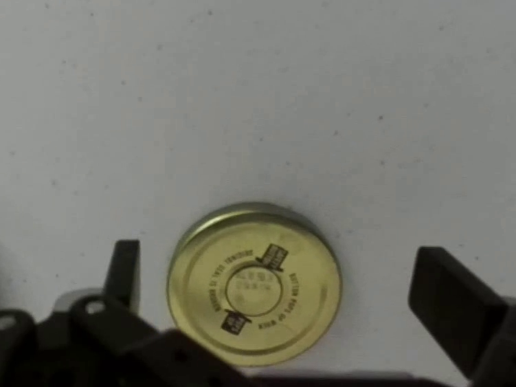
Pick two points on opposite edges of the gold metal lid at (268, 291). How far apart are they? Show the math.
Physical span ~ 6.4 cm
Opposite edges: (185, 235), (325, 330)
Span in pixels = sqrt((325 - 185)**2 + (330 - 235)**2) = 169 px
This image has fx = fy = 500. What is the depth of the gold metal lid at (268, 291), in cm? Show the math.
Distance = focal length * physical span / span in pixels = 500 * 6.4 / 169 = 18.9 cm
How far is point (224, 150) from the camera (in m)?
0.182
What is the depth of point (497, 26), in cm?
16.7
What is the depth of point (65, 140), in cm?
18.3
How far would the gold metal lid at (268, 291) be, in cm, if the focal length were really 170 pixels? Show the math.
Distance = focal length * physical span / span in pixels = 170 * 6.4 / 169 = 6.4 cm
